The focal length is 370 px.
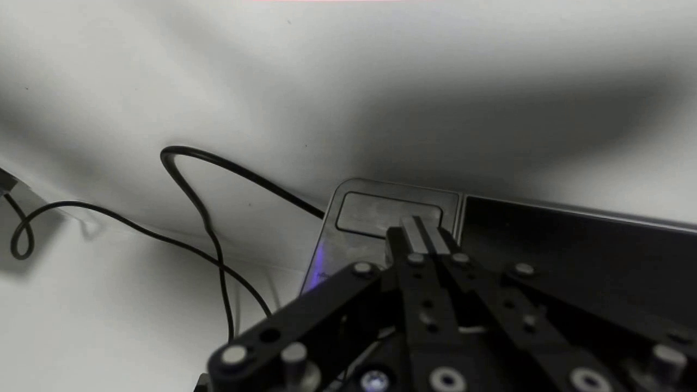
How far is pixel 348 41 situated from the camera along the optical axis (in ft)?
0.561

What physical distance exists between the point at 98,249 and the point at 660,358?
0.737m

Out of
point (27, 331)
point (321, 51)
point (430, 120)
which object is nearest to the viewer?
point (321, 51)

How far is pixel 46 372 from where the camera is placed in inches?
21.36

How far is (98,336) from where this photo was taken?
1.825ft

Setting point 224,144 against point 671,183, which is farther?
point 224,144

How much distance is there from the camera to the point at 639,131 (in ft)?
0.556

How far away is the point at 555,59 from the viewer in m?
0.150

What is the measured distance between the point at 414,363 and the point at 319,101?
0.542 ft

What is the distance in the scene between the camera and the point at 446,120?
19.7 centimetres

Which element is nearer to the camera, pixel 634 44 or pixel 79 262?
pixel 634 44

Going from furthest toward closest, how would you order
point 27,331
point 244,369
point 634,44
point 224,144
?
point 27,331 → point 224,144 → point 634,44 → point 244,369

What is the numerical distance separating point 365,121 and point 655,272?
17.0cm

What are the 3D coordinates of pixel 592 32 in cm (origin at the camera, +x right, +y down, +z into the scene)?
(9.2, -6.0, 13.7)

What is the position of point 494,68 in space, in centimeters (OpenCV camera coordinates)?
(6.6, -5.5, 16.2)

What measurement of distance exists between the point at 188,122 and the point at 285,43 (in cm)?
12.4

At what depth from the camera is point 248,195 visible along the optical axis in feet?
1.172

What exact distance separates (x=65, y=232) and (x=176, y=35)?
25.13 inches

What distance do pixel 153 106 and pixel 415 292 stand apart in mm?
243

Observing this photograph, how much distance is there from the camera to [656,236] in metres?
0.196

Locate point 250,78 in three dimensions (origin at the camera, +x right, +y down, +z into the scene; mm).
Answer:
(-52, -67, 211)

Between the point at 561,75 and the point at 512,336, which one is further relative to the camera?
the point at 561,75

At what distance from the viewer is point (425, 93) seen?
185mm
